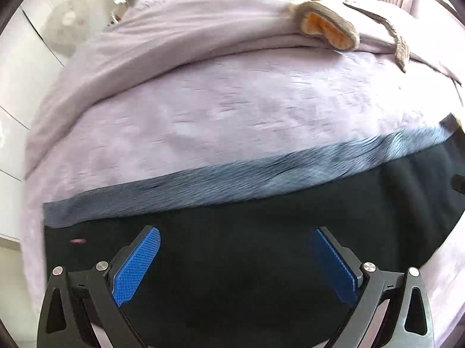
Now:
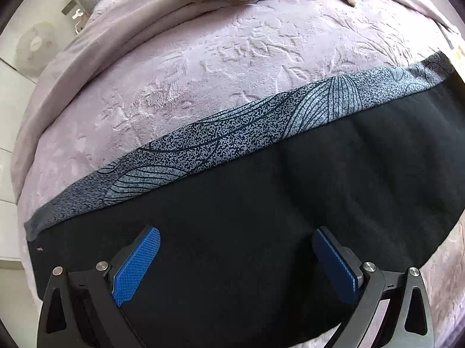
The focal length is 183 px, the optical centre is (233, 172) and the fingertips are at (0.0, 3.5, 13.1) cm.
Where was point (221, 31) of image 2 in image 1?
[319, 70]
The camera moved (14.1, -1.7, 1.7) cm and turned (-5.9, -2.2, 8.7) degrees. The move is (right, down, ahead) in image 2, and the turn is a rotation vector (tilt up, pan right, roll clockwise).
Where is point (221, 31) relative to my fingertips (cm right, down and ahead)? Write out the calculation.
Same point in image 1: (319, 70)
Lens distortion: too large to triangulate
Estimated depth ≈ 17.1 cm
Right of the camera ≈ -1.5 cm
Down from the camera ≈ -17.0 cm
From the fingertips = (right, down, depth) - fingertips = (-1.5, -17.0, 17.1) - (0.0, 3.5, 13.1) = (-1.5, -20.5, 4.0) cm
Would closing now pinch that exact spot? no
